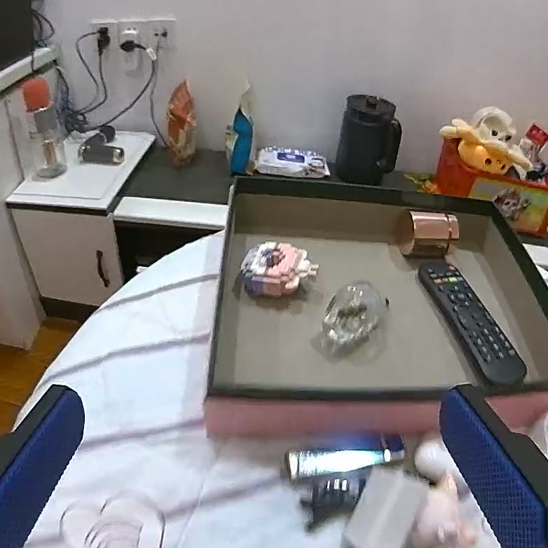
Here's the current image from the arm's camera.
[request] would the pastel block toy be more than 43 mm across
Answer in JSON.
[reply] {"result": true}
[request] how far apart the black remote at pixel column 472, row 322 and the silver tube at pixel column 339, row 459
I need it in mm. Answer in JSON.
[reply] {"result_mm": 173}
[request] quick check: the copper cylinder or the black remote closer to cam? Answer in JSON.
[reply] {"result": "black remote"}
